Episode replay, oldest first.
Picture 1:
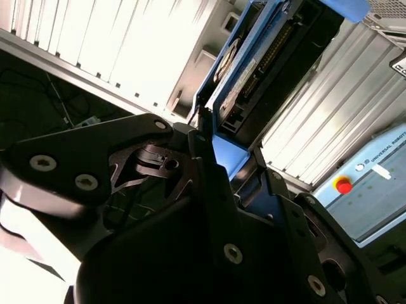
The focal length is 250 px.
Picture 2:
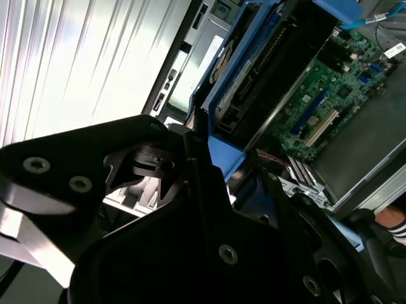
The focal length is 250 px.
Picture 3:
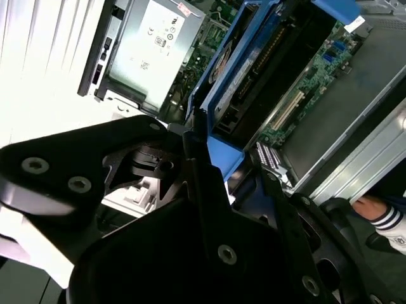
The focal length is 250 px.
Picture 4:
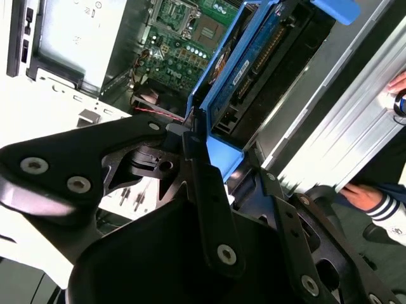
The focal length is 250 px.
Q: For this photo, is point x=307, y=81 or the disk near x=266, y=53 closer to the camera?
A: The disk near x=266, y=53
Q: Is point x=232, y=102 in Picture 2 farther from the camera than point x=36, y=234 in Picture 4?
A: Yep
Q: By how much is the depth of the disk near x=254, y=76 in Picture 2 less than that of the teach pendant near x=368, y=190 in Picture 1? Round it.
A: 42 centimeters
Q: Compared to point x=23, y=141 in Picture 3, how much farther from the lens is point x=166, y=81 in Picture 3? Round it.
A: Approx. 25 centimeters
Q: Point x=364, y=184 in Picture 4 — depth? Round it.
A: Approx. 76 centimeters
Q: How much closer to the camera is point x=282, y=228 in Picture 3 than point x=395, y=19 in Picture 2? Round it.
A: 28 centimeters
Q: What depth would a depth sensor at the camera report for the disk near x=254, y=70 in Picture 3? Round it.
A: Approx. 13 centimeters
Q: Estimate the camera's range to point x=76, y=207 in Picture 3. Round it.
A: Approx. 6 centimeters
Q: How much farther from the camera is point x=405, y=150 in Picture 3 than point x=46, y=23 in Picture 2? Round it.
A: 10 centimeters
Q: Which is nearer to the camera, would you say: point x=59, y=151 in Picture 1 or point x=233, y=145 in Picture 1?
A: Point x=59, y=151 in Picture 1
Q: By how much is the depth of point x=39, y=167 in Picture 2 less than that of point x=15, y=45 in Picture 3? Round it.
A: 38 centimeters
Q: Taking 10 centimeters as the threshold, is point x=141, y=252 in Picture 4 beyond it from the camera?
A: Nope
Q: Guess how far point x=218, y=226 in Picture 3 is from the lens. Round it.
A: Approx. 7 centimeters
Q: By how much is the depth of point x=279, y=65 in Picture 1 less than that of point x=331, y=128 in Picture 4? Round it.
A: 37 centimeters
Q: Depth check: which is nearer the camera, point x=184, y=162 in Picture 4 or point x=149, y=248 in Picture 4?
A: Point x=149, y=248 in Picture 4
